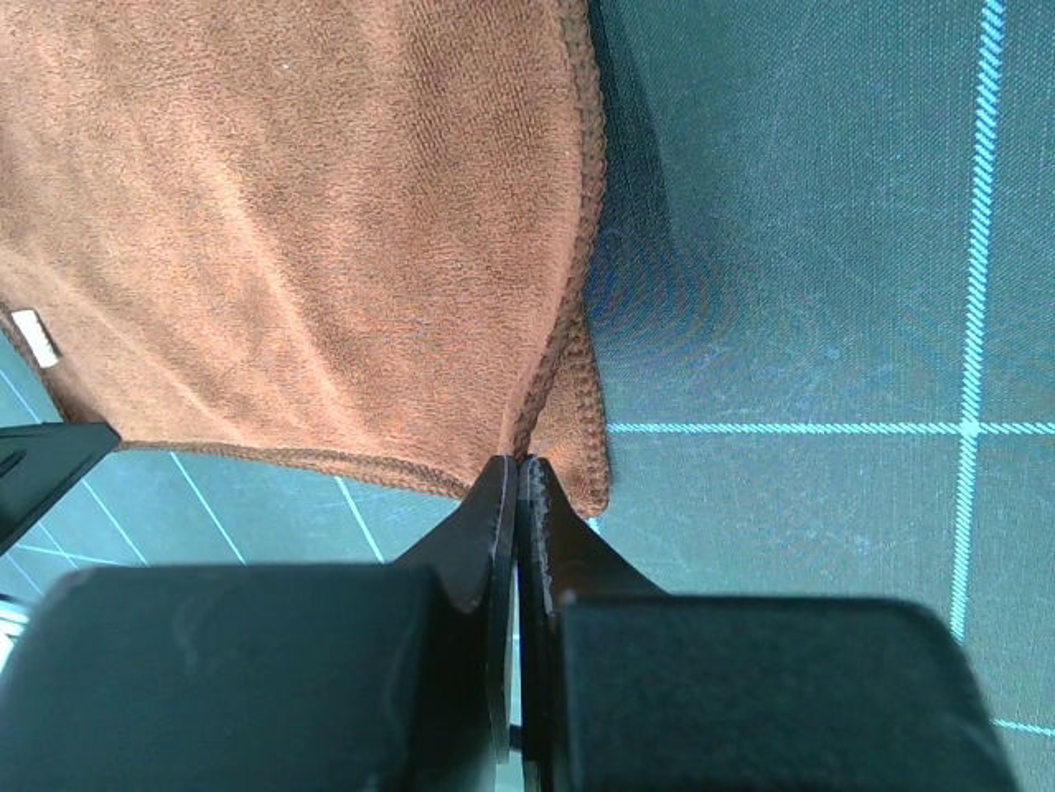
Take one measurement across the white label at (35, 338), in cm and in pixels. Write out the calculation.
Real size ≈ 2.6 cm
Edges: (21, 310), (50, 366)
Size in pixels = √((50 - 21)² + (366 - 310)²) = 63 px
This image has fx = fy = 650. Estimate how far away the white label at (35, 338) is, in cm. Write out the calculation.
Depth = focal length × real size / size in pixels = 650 × 2.6 / 63 = 26.8 cm
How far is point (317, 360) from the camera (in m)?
0.21
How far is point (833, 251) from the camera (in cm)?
13.9
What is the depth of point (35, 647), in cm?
3.2
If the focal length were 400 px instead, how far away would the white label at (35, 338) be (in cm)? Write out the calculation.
Depth = focal length × real size / size in pixels = 400 × 2.6 / 63 = 16.5 cm
